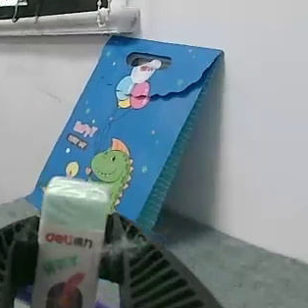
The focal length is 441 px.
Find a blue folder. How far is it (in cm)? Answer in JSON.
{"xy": [137, 132], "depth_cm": 52.3}
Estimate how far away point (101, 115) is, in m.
0.571
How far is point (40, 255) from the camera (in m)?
0.116
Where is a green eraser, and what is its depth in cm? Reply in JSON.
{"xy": [65, 288], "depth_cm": 11.7}
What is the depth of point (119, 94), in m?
0.562
